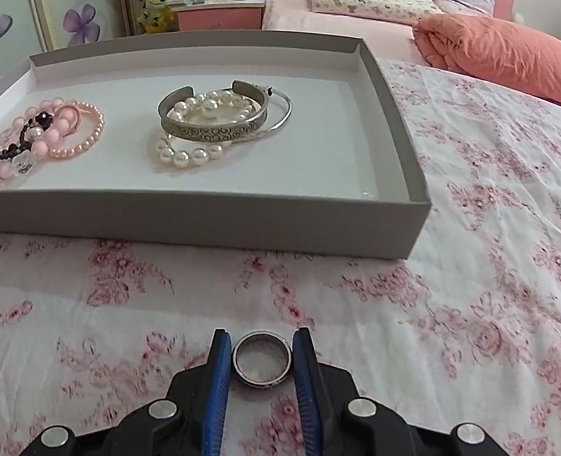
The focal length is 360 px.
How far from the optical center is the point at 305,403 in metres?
0.084

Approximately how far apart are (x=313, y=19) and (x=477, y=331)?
1.546m

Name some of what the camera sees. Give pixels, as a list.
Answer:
- silver ring (262, 368)
- patterned silver bangle (214, 120)

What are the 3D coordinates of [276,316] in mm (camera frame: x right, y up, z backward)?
(-2, -34, -136)

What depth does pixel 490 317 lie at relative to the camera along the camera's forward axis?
0.449ft

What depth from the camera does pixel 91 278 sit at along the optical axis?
14.3cm

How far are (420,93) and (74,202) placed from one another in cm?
27.4

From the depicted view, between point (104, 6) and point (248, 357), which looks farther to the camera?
point (104, 6)

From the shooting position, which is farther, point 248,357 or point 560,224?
point 560,224

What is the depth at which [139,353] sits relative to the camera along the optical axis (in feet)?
0.400

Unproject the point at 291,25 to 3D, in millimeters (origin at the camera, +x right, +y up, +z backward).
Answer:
(54, 818, -1292)

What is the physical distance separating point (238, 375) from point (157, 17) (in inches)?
83.53

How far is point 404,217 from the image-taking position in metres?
0.135

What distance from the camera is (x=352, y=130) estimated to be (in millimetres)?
224

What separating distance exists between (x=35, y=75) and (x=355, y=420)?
396 millimetres

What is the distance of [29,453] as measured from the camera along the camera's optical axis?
1.90 inches

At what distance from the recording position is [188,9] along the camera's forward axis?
1.569 meters

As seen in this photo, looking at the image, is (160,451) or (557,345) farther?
(557,345)
